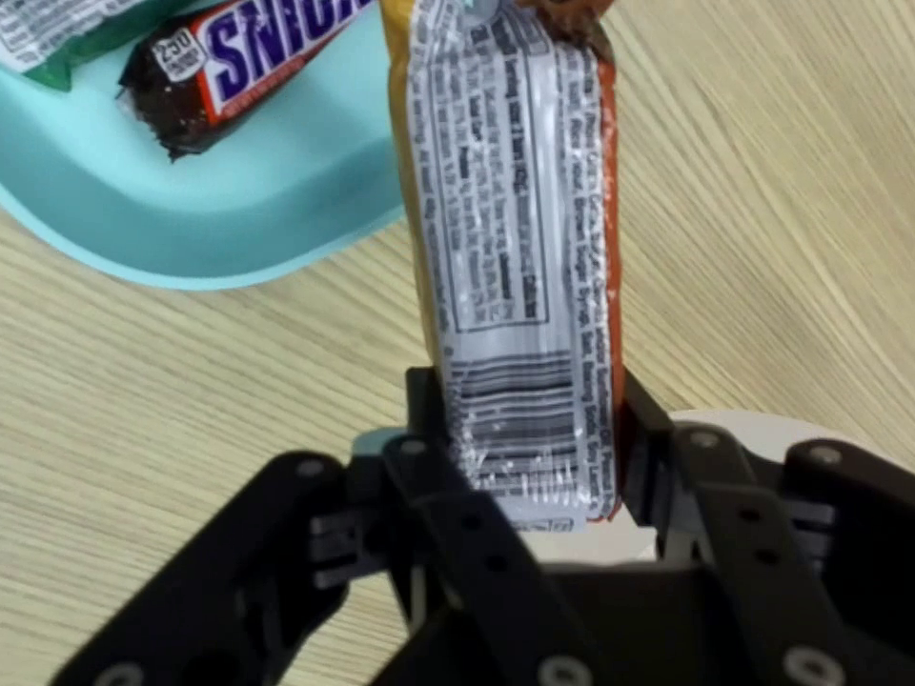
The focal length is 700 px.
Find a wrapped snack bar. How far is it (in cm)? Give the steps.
Location: (518, 228)
Endpoints: (416, 268), (619, 259)
Apparent size = √((619 − 416)² + (268 − 259)²) = 203 px
Physical size ≈ 4.0 cm
Distance from the camera = focal length × physical size / apparent size = 700 × 4.0 / 203 = 13.8 cm
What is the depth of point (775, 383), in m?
0.350
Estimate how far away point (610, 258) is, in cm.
13.5
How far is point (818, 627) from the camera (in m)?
0.074
